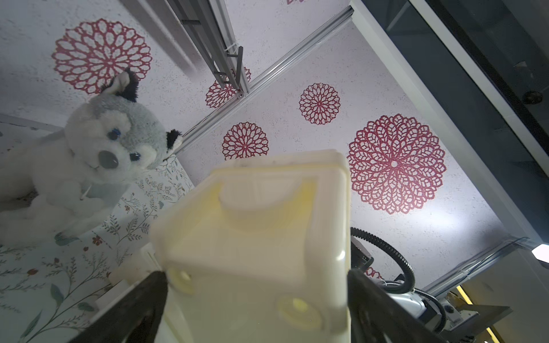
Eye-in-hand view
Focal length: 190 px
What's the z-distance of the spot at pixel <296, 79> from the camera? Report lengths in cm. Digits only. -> 83.4
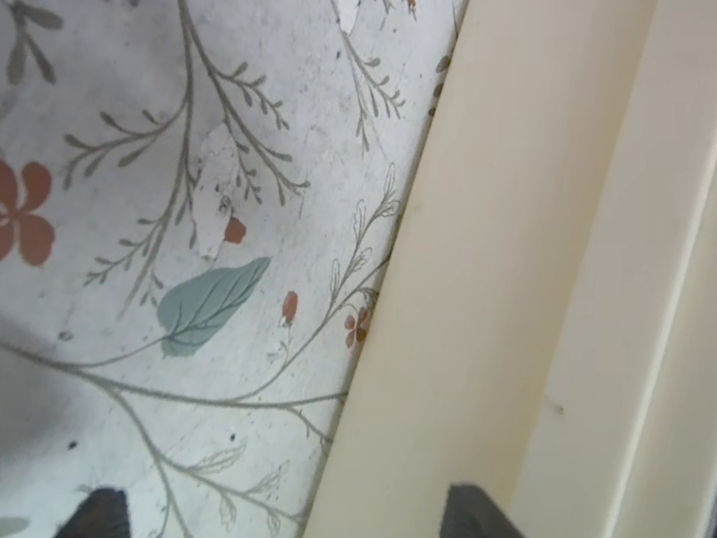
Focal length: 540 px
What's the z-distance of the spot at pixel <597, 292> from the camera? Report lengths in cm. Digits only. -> 13.2
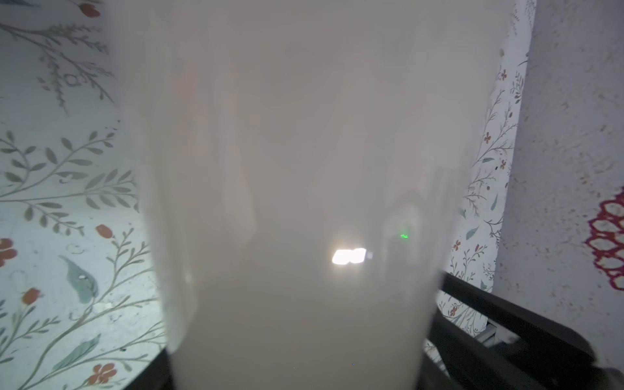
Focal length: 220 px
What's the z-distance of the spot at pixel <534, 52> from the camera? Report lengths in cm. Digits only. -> 32.2
